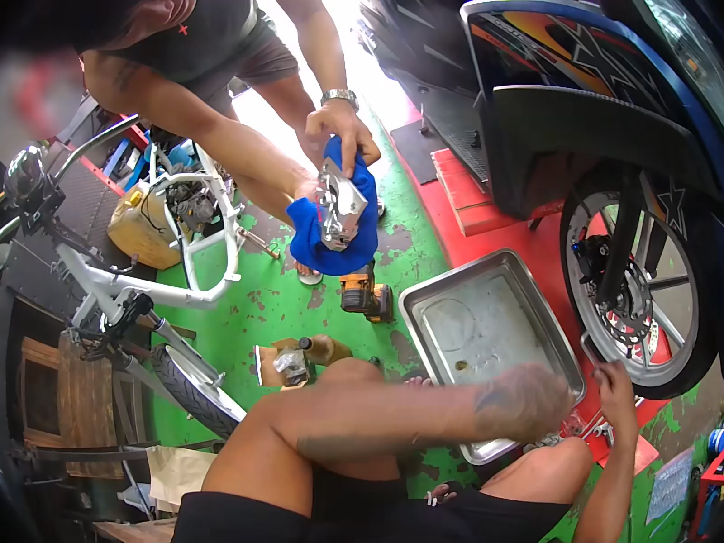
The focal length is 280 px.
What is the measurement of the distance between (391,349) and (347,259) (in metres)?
0.511

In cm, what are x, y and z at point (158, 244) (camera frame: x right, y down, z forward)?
(-101.5, -14.2, 110.5)

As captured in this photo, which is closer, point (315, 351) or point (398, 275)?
point (315, 351)

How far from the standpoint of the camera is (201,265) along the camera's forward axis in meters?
1.230

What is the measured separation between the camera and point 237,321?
1.061 m

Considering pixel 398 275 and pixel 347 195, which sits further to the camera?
pixel 398 275

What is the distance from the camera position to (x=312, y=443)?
0.678 feet

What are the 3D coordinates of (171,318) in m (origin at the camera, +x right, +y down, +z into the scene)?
(-1.007, 0.243, 1.198)

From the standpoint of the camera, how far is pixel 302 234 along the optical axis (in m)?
0.371

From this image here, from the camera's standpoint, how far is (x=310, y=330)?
94.5cm

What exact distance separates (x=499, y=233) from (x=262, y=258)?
36.13 inches

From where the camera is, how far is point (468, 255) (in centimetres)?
73.6

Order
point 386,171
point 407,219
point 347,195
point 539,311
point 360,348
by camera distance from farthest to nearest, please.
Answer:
point 386,171, point 407,219, point 360,348, point 539,311, point 347,195

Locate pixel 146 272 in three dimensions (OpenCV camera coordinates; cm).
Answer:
(-137.3, 0.1, 137.7)

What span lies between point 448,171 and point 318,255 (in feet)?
1.452

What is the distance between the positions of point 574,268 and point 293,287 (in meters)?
0.915

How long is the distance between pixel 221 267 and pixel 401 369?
992mm

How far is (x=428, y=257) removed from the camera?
921mm

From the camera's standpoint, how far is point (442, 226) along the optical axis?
78.7cm

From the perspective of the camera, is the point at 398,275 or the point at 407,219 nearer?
the point at 398,275

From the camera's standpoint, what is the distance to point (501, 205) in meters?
0.502

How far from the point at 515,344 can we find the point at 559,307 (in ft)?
0.509

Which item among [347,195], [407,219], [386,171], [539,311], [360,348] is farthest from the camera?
[386,171]
